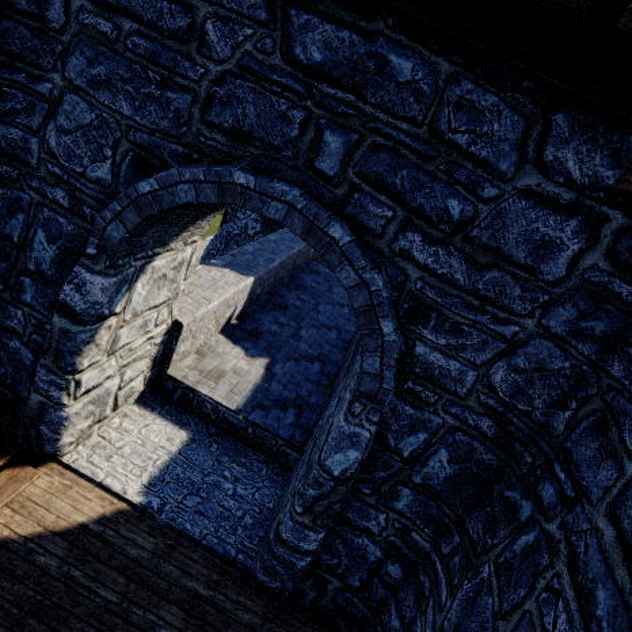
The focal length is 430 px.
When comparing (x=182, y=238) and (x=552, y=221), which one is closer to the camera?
(x=552, y=221)

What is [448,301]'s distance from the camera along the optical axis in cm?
377

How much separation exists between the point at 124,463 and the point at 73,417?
3.63ft

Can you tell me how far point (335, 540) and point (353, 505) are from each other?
58 cm

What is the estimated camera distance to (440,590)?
4.16m

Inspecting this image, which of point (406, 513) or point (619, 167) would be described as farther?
point (406, 513)

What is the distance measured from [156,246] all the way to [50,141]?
1.42m

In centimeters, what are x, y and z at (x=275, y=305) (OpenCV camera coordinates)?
(-108, -26, 1150)

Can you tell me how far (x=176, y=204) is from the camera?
155 inches

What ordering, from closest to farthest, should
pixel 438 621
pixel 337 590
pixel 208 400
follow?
1. pixel 438 621
2. pixel 337 590
3. pixel 208 400

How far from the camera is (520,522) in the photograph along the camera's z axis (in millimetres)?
3576

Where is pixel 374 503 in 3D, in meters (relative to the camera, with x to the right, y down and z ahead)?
(0.63, 2.02, 4.61)

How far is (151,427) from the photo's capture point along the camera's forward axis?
6.63 m

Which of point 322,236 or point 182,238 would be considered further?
point 182,238

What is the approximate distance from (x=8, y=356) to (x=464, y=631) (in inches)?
221

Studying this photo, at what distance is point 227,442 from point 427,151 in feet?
17.9

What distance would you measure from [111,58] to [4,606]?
16.8 feet

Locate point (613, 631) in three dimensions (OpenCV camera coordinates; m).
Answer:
(1.61, 1.71, 2.34)

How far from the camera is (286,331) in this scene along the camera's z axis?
34.3ft

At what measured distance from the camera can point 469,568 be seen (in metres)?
3.89

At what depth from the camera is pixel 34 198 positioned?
4.36 meters

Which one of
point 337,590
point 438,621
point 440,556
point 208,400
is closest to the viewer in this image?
point 438,621

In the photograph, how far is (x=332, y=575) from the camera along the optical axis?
200 inches
